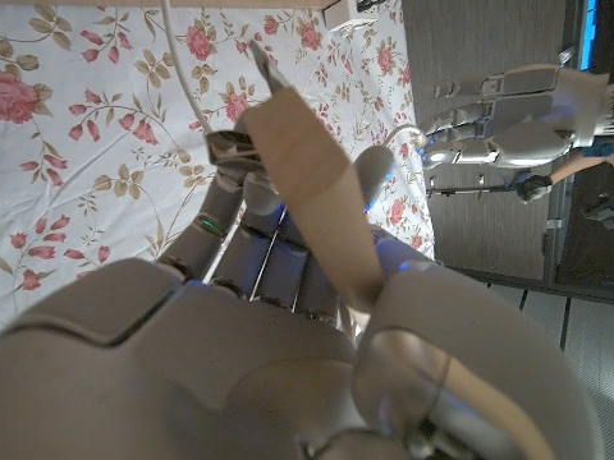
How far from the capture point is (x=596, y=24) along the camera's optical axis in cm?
141.5

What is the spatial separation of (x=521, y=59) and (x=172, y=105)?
1.847m

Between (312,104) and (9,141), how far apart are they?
0.560 metres

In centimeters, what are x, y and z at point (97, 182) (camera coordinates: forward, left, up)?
(40.1, 31.2, 6.6)

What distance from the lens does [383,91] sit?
3.071 feet

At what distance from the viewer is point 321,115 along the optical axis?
0.723m

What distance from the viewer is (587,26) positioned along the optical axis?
1433 mm

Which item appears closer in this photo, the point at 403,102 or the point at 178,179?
the point at 178,179

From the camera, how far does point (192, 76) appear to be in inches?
19.25

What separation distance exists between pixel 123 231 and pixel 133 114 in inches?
6.73

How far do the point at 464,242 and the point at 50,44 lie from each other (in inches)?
90.99

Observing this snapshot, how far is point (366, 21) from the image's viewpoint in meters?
0.765

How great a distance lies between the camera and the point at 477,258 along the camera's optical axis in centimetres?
211.7

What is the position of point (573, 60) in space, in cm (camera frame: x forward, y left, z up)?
(148.7, -125.6, 74.1)

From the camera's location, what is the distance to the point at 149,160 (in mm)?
448

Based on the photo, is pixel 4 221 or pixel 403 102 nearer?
pixel 4 221

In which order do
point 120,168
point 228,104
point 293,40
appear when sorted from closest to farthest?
1. point 120,168
2. point 228,104
3. point 293,40
